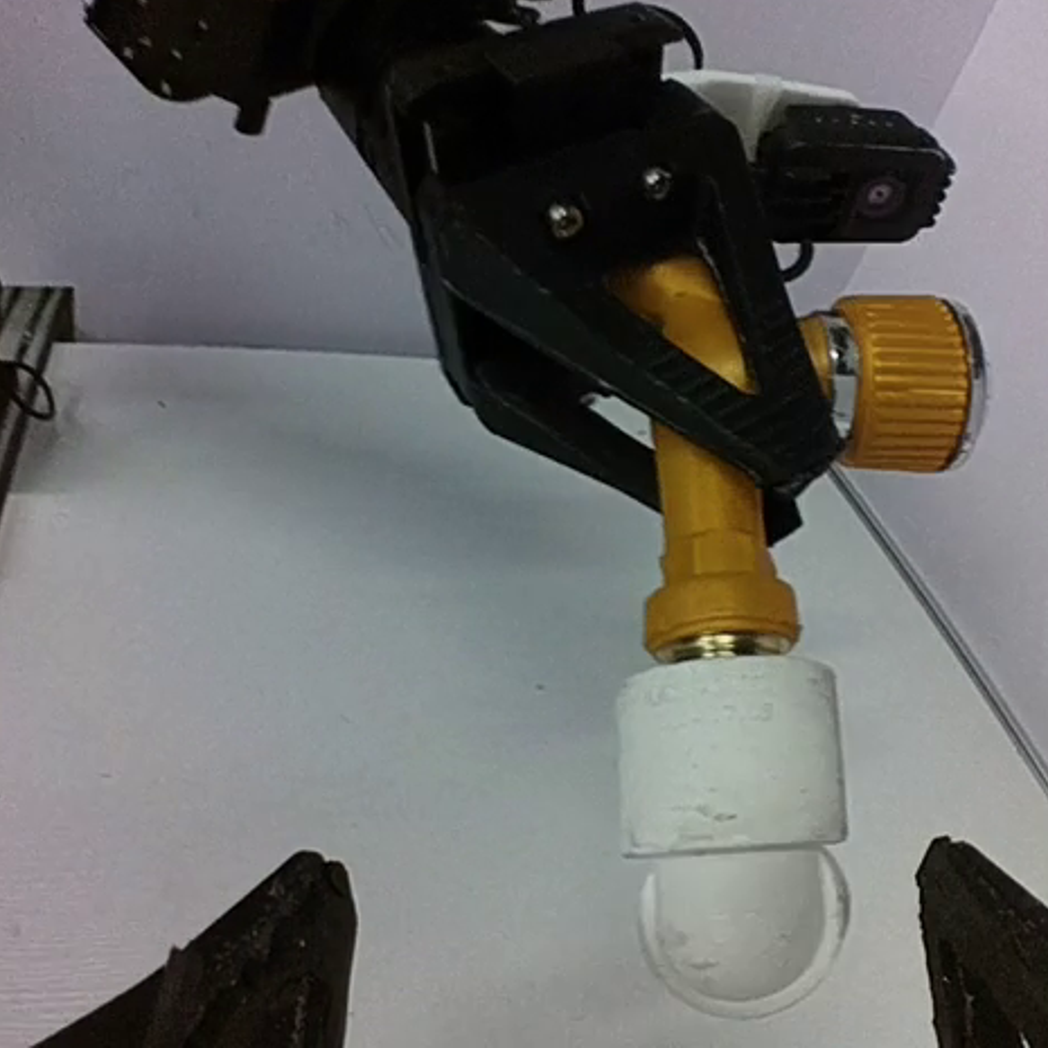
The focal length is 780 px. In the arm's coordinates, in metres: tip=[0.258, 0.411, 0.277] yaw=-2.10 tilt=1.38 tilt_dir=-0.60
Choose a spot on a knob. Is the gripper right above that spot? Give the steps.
Knob: pixel (911, 384)
Spot straight below the gripper: below the image
Offset right in the image: about 0.041 m
Offset up in the image: about 0.086 m
Image right, in the arm's axes = (cos(yaw), sin(yaw)) = (cos(-2.10), sin(-2.10)) = (-0.505, -0.863)
Image up, in the arm's axes = (-sin(yaw), cos(yaw)) = (0.863, -0.505)
Move = offset right * image right + offset up * image up = 0.041 * (-0.505, -0.863) + 0.086 * (0.863, -0.505) = (0.054, -0.079) m
New position = tip + move = (0.258, 0.411) + (0.054, -0.079) = (0.312, 0.332) m
Length of the move = sqrt(0.054^2 + (-0.079)^2) = 0.096 m
Lined up (within 0.02 m)? 0.096 >= 0.02, so no
